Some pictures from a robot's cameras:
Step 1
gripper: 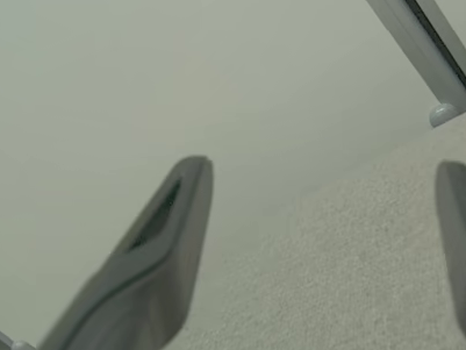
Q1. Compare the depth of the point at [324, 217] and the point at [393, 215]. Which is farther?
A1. The point at [324, 217].

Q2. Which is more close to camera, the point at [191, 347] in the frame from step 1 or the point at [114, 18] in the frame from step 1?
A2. The point at [191, 347] in the frame from step 1.

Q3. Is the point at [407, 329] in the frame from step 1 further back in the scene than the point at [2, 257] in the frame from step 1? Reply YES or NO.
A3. NO.

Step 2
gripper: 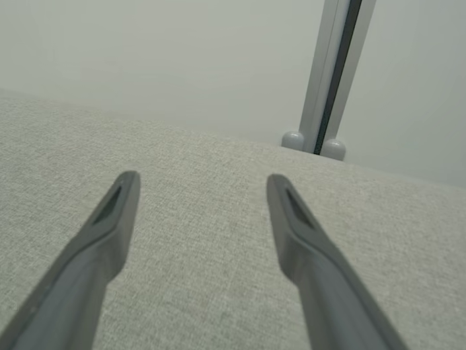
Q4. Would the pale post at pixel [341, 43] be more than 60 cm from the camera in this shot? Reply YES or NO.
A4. NO.

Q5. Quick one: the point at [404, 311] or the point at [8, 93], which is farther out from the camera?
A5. The point at [8, 93].

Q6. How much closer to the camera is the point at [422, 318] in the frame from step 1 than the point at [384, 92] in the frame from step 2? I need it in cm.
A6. 23.9 cm.

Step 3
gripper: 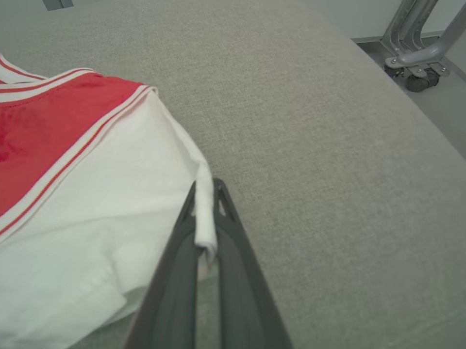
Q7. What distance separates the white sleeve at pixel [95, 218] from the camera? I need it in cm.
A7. 13.5 cm.

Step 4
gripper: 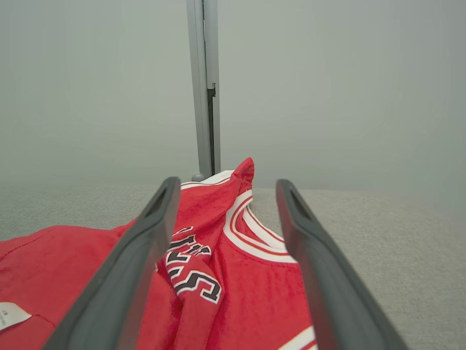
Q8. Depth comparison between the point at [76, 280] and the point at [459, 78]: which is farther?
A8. The point at [459, 78].

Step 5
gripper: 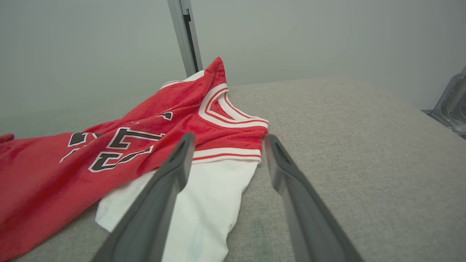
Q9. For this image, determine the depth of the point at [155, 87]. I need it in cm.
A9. 67.7 cm.

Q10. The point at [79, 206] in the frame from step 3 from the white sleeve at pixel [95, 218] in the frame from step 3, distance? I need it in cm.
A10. 1.5 cm.

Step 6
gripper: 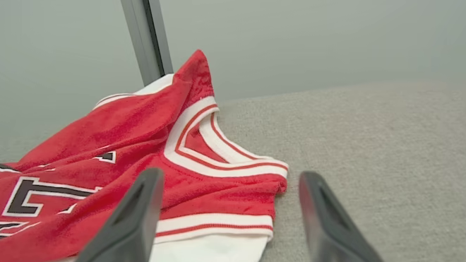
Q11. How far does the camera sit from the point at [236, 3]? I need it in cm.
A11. 63.0 cm.

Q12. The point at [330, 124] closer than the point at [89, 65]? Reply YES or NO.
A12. YES.

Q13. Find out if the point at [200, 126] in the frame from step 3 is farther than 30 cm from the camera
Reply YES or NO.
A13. NO.

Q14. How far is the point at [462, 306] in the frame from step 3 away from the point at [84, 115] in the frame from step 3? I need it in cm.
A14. 27.3 cm.

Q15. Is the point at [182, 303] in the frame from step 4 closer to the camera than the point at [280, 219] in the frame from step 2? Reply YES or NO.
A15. NO.

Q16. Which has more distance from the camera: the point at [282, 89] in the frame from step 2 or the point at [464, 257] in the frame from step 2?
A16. The point at [282, 89] in the frame from step 2.

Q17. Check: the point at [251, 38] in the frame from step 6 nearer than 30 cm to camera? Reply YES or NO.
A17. NO.

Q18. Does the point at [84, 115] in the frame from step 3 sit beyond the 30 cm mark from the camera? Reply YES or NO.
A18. NO.

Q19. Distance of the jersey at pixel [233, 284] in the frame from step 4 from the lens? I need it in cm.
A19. 22.5 cm.

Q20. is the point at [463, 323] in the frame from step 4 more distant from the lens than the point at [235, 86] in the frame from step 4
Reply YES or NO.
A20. NO.

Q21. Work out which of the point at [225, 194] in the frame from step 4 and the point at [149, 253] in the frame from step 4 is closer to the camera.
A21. The point at [149, 253] in the frame from step 4.

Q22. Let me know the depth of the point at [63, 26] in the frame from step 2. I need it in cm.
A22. 63.2 cm.

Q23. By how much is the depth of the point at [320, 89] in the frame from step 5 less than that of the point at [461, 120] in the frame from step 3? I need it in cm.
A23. 32.0 cm.

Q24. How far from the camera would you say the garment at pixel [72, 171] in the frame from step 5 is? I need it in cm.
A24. 17.0 cm.

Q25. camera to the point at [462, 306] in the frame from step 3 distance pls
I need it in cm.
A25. 14.1 cm.

